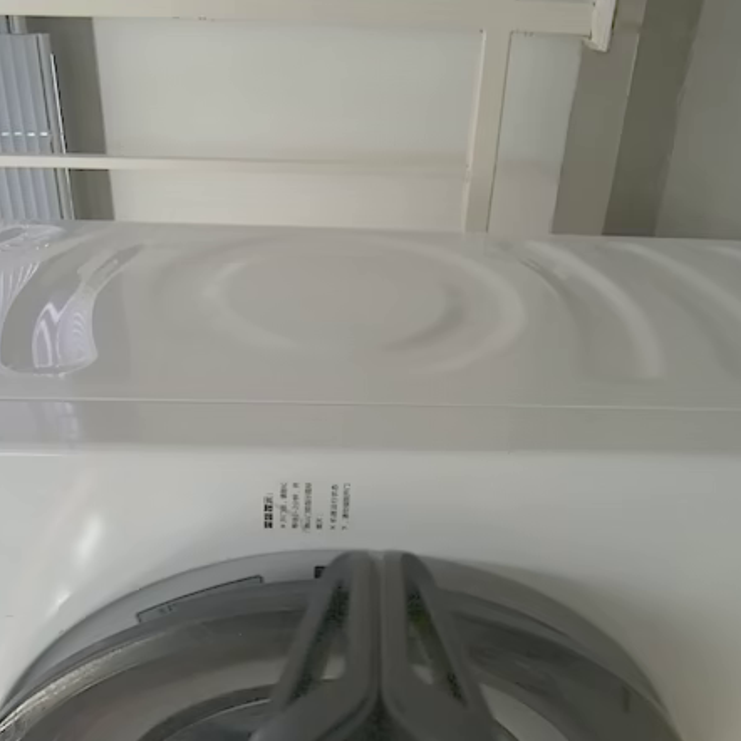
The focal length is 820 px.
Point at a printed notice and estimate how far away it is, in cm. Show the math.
Position in the image: (305, 503)
Edge pixels: (260, 507), (352, 507)
Size in pixels = 352 − 260 = 92 px
Actual size ≈ 4.6 cm
Depth = focal length × actual size / size in pixels = 820 × 4.6 / 92 = 41.0 cm
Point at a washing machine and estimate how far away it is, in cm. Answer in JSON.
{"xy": [29, 470], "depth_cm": 39.5}
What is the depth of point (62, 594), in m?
0.432
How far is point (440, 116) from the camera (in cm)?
110.4
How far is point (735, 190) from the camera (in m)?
0.879
